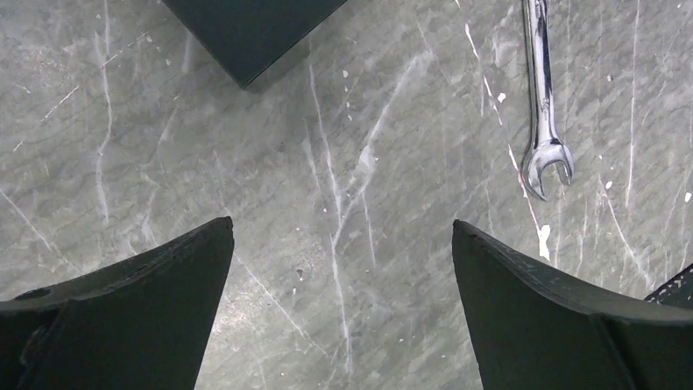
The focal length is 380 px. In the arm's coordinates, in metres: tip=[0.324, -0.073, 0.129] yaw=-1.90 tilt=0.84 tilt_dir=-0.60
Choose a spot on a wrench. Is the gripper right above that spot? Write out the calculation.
Wrench: pixel (547, 152)
Spot straight below the gripper: (300, 192)
Gap right in the picture ≈ 0.201 m
Gap up in the picture ≈ 0.028 m
Picture right, in the arm's axes = (cos(yaw), sin(yaw)) = (cos(-1.90), sin(-1.90)) = (-0.323, -0.946)
Picture up, in the arm's axes = (-sin(yaw), cos(yaw)) = (0.946, -0.323)
Move = gap right × picture right + gap up × picture up = 0.201 × (-0.323, -0.946) + 0.028 × (0.946, -0.323) = (-0.038, -0.199) m
Target = tip + move = (0.324, -0.073) + (-0.038, -0.199) = (0.286, -0.272) m
Length of the move = √((-0.038)² + (-0.199)²) = 0.203 m
Lined up (within 0.02 m)? 0.203 ≥ 0.02, so no
